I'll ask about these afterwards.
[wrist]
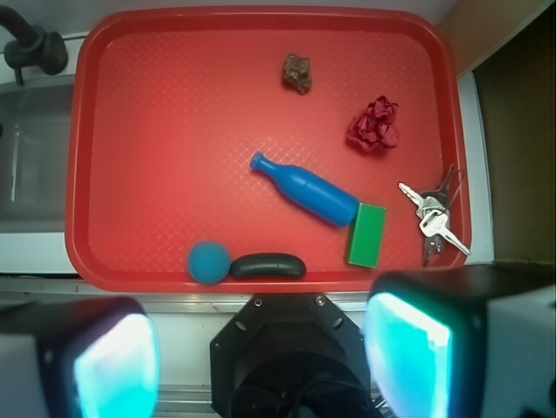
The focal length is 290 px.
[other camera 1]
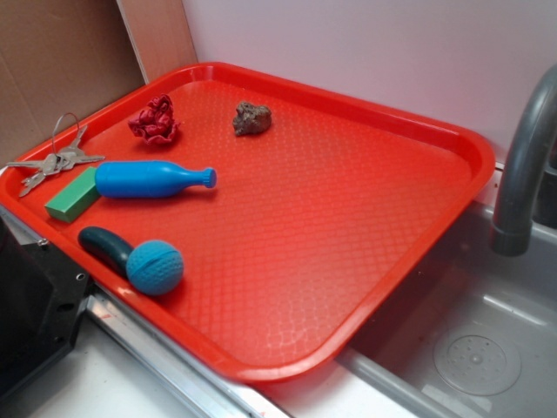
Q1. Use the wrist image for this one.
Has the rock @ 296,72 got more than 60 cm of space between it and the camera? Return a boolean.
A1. false

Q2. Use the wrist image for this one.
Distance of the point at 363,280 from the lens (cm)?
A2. roughly 27.6 cm

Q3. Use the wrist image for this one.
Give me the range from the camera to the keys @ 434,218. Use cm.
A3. roughly 28.9 cm

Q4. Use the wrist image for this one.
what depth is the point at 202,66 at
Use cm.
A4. roughly 30.0 cm

